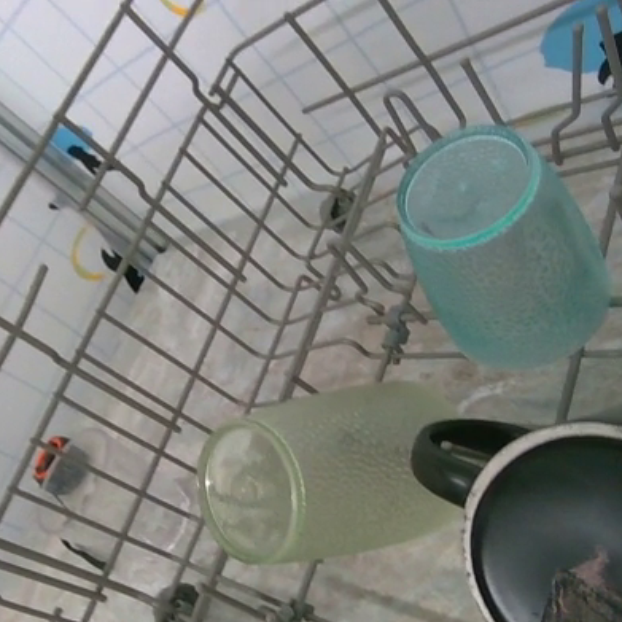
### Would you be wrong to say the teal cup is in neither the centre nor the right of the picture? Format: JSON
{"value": "yes"}

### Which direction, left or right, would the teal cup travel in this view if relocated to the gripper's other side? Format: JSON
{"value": "left"}

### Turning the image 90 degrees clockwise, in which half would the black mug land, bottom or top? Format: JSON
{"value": "bottom"}

